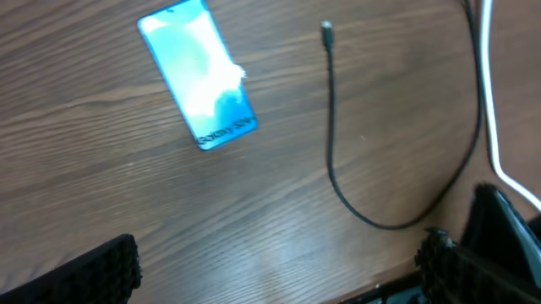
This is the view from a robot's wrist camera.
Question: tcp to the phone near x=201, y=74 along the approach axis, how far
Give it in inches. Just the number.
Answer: 9.6

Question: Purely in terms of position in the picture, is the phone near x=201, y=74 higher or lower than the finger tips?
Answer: higher

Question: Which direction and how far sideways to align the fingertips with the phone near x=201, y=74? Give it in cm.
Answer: left by 7.8

